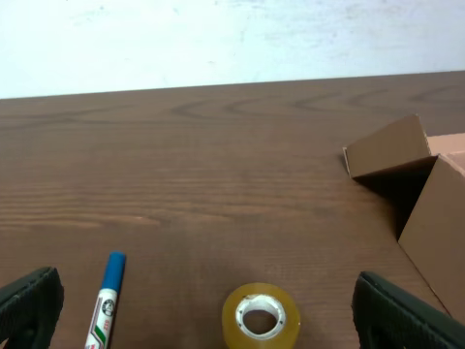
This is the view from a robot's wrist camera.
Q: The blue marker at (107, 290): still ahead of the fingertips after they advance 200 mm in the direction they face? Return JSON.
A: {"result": false}
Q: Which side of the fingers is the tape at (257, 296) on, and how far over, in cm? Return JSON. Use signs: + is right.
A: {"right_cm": 4.0}
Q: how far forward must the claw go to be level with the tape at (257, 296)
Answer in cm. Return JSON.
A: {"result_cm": 10.3}
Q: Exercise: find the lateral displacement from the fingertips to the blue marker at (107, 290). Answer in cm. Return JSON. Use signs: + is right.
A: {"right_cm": -7.9}
